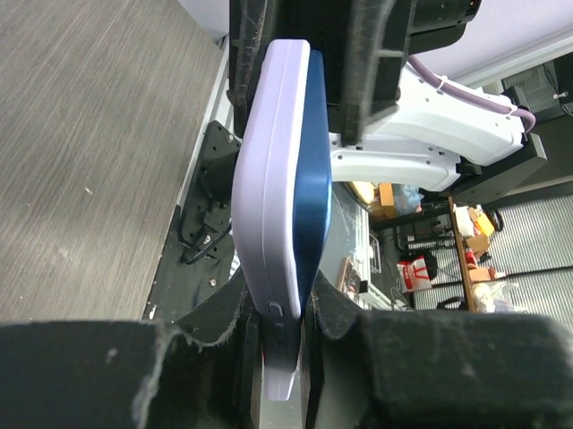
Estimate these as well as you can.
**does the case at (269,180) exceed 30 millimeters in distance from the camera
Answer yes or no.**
Yes.

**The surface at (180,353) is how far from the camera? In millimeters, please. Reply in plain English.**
The estimated depth of the surface at (180,353) from the camera is 39 millimeters.

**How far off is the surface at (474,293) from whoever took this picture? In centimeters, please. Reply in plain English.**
Along the camera's viewing axis, the surface at (474,293) is 255.1 centimeters out.

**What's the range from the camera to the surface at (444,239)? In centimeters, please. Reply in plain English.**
The surface at (444,239) appears at a camera distance of 316.1 centimeters.

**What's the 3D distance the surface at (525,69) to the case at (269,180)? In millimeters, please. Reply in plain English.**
The straight-line distance between the surface at (525,69) and the case at (269,180) is 760 millimeters.

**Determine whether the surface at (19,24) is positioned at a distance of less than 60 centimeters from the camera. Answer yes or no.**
Yes.

